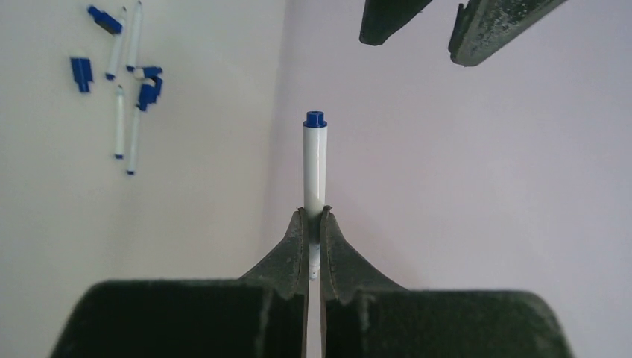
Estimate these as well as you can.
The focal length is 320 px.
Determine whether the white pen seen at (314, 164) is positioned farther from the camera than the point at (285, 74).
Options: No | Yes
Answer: No
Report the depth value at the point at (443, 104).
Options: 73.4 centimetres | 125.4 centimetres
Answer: 73.4 centimetres
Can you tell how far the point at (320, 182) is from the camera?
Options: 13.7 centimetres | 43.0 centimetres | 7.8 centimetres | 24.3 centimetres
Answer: 13.7 centimetres
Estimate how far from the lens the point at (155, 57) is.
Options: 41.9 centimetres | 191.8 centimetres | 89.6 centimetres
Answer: 41.9 centimetres
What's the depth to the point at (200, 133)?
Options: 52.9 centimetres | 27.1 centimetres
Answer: 52.9 centimetres
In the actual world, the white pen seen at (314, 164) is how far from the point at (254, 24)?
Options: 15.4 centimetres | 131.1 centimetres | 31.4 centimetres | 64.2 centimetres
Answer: 64.2 centimetres
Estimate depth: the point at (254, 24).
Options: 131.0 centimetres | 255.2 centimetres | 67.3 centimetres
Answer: 67.3 centimetres
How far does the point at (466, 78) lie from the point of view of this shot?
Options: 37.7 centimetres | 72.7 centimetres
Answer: 72.7 centimetres
